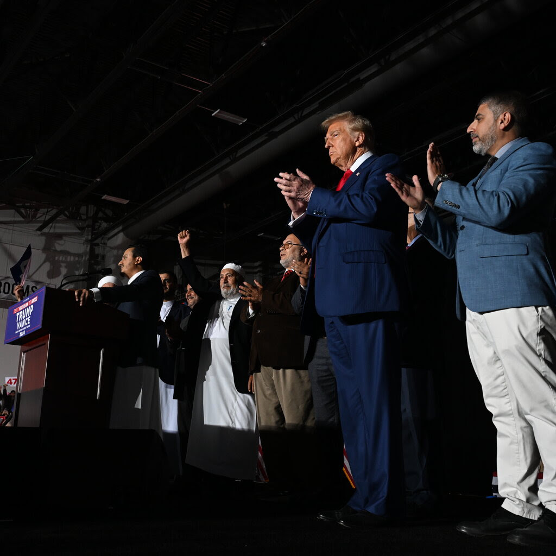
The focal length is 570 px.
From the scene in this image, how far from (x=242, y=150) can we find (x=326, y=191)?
7.36m

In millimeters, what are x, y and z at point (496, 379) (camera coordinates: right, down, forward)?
(715, 334, 1865)

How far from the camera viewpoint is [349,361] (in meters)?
2.06

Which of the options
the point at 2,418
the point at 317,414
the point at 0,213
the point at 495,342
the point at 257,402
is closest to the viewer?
the point at 495,342

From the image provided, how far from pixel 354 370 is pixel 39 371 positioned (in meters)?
1.76

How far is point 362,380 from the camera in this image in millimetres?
1967

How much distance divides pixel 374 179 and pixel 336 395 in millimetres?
1313

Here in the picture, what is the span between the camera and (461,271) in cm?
194

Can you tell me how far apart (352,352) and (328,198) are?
55cm

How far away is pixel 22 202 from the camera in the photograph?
12.9 m

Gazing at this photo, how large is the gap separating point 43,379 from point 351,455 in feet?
5.45

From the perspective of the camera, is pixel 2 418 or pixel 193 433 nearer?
pixel 193 433

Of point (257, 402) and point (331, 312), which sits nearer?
point (331, 312)

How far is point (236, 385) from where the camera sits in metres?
3.98

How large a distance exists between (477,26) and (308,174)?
4406 millimetres

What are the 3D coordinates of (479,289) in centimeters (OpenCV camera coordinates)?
(65, 4, 183)

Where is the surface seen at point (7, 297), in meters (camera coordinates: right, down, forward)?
(-5.80, 0.41, 12.19)

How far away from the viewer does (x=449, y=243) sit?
2117mm

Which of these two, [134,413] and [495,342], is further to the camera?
[134,413]

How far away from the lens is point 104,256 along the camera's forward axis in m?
13.2

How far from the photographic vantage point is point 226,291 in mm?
4316

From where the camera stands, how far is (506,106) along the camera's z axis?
6.51ft

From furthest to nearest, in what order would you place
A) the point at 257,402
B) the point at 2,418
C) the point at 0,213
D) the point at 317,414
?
the point at 0,213 → the point at 2,418 → the point at 257,402 → the point at 317,414
